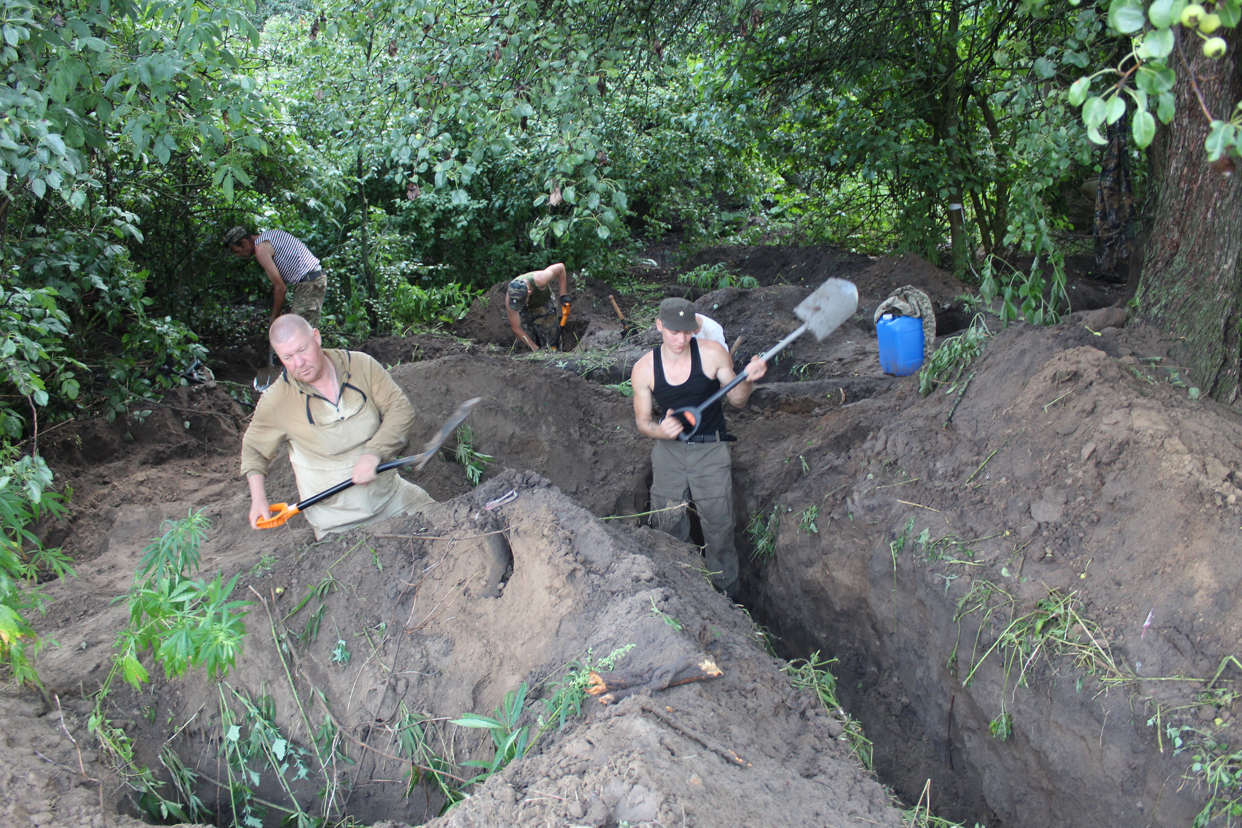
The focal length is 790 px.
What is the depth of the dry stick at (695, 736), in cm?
236.3
